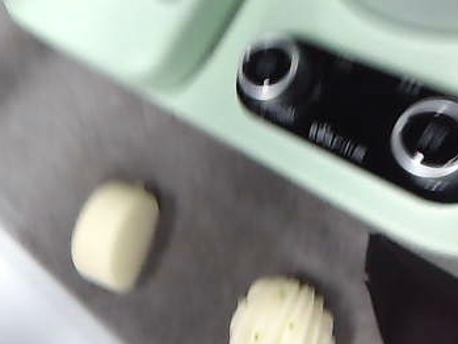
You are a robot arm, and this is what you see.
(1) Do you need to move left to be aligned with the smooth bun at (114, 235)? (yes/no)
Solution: Yes.
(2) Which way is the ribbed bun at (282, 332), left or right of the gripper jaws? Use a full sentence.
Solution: For alignment with the ribbed bun at (282, 332), the direction of travel is right.
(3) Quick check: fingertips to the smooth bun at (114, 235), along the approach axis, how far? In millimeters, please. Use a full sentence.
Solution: The along-axis distance from the fingertips to the smooth bun at (114, 235) works out to 204 millimeters.
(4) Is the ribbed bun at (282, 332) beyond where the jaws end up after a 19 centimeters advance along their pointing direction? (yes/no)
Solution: No.
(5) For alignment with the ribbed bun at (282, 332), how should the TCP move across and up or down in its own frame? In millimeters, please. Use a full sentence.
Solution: To center the ribbed bun at (282, 332) on the tool axis, the gripper moves 60 millimeters right and 138 millimeters down.
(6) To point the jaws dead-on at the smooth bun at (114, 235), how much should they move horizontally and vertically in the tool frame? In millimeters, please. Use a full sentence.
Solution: Aligning the claw with the smooth bun at (114, 235) in the gripper frame takes 29 millimeters left and 127 millimeters down.
